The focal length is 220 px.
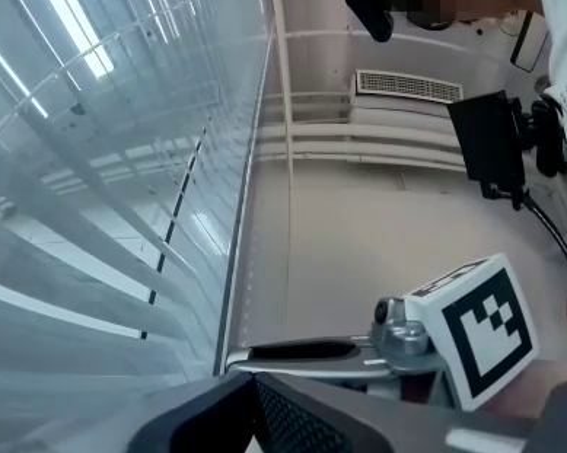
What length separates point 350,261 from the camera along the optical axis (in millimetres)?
1507

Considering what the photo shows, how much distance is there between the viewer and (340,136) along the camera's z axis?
1.65 m

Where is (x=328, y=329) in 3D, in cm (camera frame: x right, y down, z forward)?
(29.0, 61.9, 125.8)

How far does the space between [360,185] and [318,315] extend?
1.17 meters

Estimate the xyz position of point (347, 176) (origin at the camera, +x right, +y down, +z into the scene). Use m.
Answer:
(0.568, -0.439, 1.960)

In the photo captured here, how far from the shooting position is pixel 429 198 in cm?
189.2

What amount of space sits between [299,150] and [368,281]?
3.434ft

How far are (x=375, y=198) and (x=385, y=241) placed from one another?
0.40 m

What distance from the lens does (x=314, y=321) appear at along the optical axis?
4.191 feet

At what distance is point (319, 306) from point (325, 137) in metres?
1.21

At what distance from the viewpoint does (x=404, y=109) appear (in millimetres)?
1553

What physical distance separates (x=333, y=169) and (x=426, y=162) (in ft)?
2.65

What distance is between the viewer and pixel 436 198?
1.90 meters

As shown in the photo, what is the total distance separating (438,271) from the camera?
152.2 centimetres

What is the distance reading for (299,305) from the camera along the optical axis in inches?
52.08

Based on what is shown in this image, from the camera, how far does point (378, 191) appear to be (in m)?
1.88

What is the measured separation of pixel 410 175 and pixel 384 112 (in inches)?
29.75

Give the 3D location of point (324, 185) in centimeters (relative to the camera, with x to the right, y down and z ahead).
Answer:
(34.5, -34.4, 188.3)
